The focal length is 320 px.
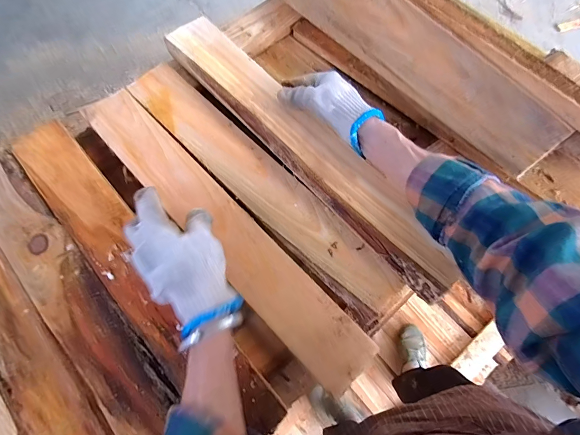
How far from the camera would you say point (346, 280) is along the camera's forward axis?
1.222ft

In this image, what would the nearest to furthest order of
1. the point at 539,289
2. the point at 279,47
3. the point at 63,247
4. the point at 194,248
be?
the point at 539,289, the point at 194,248, the point at 63,247, the point at 279,47

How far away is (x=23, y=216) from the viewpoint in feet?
1.34

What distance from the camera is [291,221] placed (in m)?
0.40

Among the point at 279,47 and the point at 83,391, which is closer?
the point at 83,391

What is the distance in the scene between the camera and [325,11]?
18.84 inches

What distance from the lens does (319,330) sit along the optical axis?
0.35 meters

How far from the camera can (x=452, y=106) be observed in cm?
40.6

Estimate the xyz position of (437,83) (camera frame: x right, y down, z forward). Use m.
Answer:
(0.188, -0.171, 0.410)

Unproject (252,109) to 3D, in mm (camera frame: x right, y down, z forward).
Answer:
(-50, -145, 429)

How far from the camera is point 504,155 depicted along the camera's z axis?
0.39 metres

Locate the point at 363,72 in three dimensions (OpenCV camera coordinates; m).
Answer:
(0.112, -0.220, 0.487)

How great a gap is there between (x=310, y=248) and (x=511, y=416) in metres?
0.37

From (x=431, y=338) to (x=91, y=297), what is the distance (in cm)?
113.5

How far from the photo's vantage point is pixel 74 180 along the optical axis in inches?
16.69

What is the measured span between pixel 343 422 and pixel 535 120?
0.99m

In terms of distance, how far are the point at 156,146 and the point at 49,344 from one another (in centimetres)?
26.5

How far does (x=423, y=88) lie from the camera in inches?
16.59

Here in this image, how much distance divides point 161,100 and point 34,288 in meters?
0.29

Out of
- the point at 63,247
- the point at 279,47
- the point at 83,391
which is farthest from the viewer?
the point at 279,47

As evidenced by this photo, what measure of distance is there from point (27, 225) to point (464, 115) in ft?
1.85

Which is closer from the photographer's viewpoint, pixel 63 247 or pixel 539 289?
pixel 539 289

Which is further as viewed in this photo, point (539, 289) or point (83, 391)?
point (83, 391)
